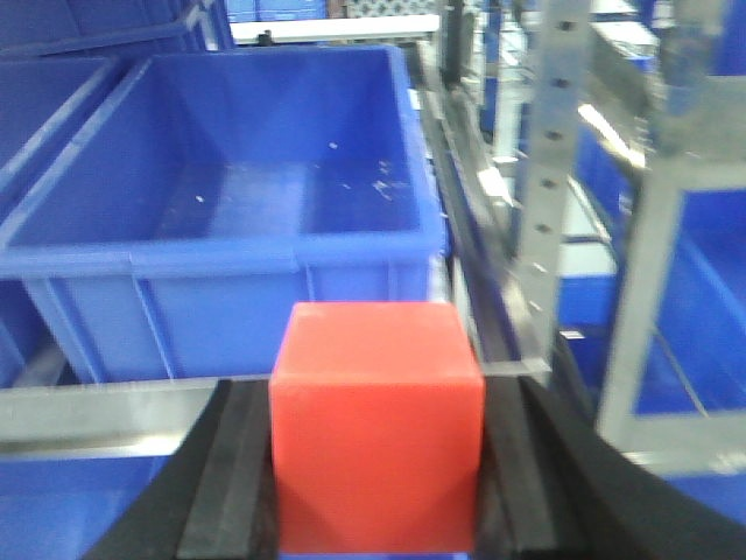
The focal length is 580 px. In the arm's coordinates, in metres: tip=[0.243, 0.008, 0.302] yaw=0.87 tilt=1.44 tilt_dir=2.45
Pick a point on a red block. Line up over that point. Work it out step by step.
Red block: at (377, 385)
Where the gripper would land: (372, 404)
Error right in the image ≈ 0.002 m
Error up in the image ≈ -0.024 m, after correcting for the viewing angle (in raw pixels, the point is above the landing spot)
Image right, in the arm's axes = (cos(yaw), sin(yaw)) = (cos(0.87), sin(0.87)) = (0.645, 0.764)
Image up, in the arm's axes = (-sin(yaw), cos(yaw)) = (-0.764, 0.645)
Move = error right · image right + error up · image up = 0.002 · (0.645, 0.764) + (-0.024) · (-0.764, 0.645) = (0.020, -0.014) m
Target = tip + move = (0.243, 0.008) + (0.020, -0.014) = (0.263, -0.006) m
Distance to move = √(0.020² + (-0.014)²) = 0.024 m
Already lined up (within 0.02 m)? 0.024 ≥ 0.02, so no
